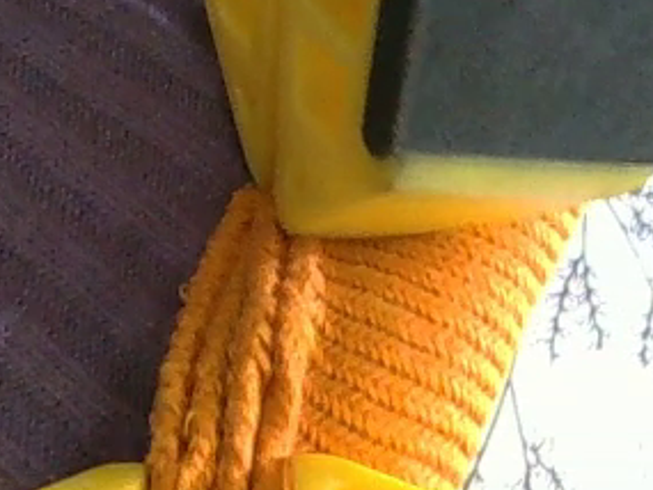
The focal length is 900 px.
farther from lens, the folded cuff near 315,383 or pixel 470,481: Pixel 470,481.
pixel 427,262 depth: 107 mm.
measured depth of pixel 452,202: 89 mm.
